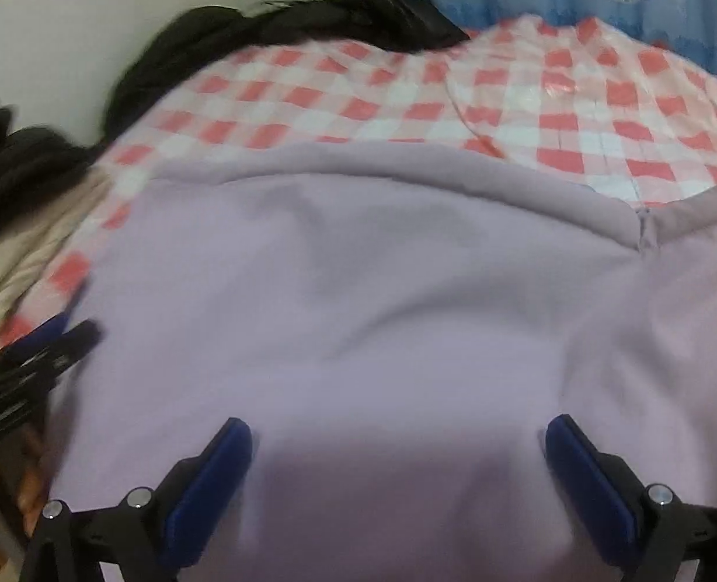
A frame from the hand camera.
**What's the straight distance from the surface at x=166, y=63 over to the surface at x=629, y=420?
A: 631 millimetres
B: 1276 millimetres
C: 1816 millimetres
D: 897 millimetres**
D

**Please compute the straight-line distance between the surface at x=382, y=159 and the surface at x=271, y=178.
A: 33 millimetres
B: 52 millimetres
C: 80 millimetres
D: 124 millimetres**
C

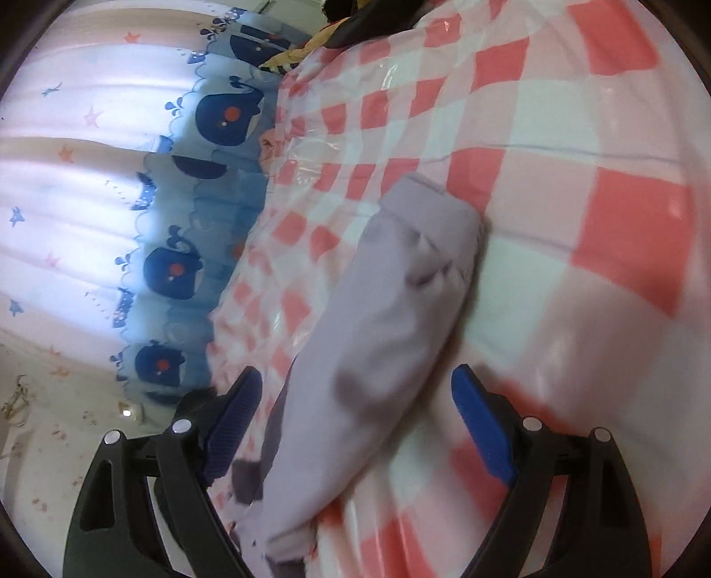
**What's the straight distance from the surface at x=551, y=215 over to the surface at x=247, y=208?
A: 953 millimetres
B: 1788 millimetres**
A

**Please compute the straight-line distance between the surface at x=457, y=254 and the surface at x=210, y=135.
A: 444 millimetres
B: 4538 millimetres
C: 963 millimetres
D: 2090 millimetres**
C

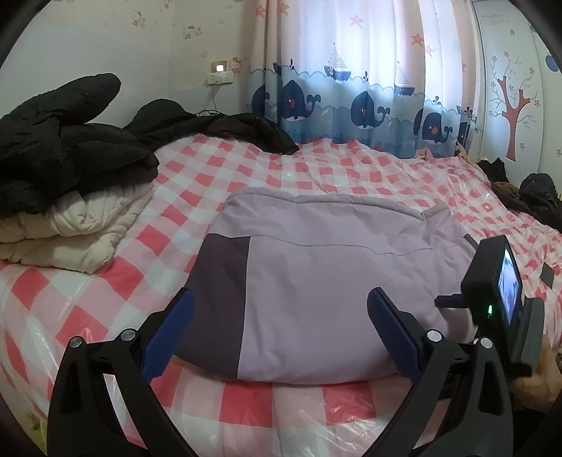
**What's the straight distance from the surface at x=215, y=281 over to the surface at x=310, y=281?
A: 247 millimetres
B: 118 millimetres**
B

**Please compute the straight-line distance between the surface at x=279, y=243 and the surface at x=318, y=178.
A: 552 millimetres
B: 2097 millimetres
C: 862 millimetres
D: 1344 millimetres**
A

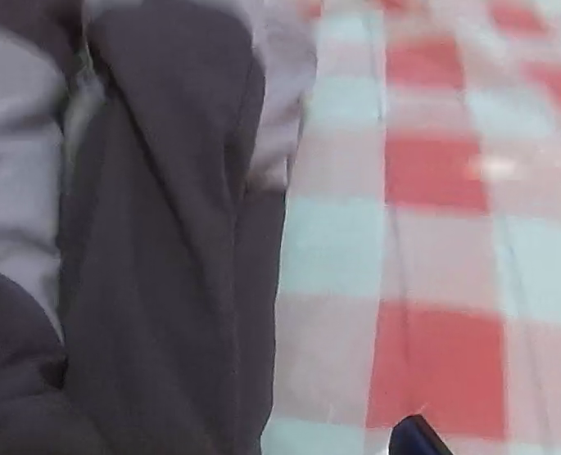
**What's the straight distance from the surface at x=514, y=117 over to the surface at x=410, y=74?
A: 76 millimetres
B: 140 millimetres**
A

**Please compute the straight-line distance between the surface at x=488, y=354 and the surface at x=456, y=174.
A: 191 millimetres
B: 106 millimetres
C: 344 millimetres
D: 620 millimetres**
B

